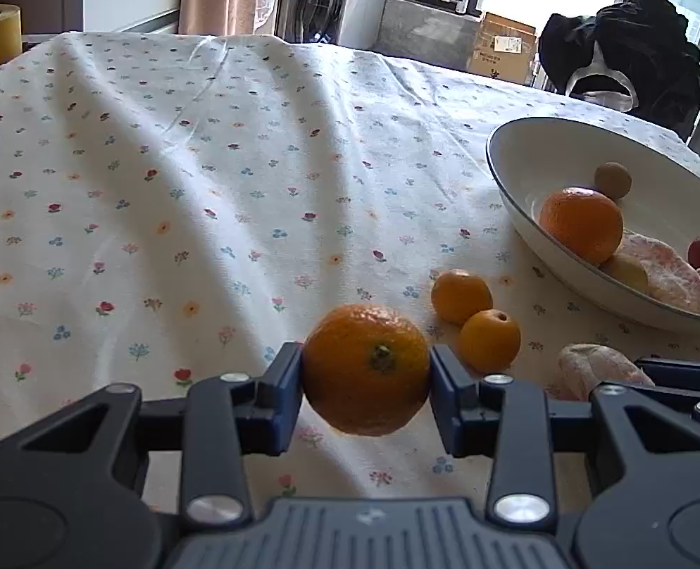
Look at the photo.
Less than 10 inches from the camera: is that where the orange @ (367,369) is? Yep
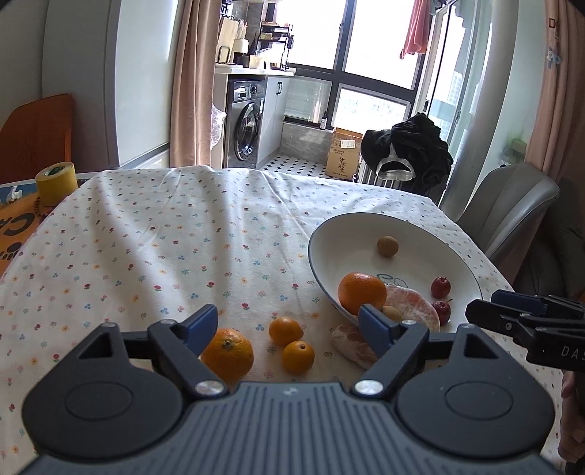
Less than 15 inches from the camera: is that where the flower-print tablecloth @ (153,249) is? Yep
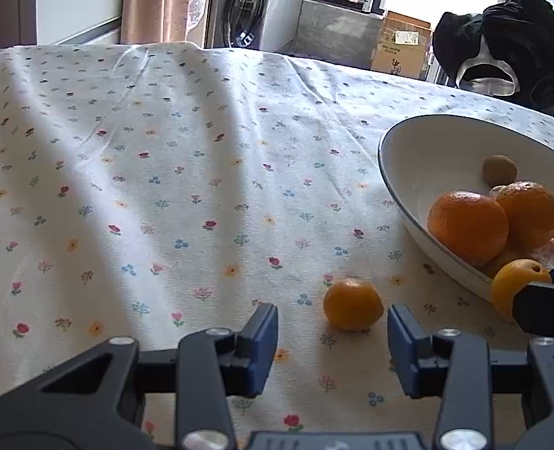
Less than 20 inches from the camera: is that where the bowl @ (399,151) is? Yep
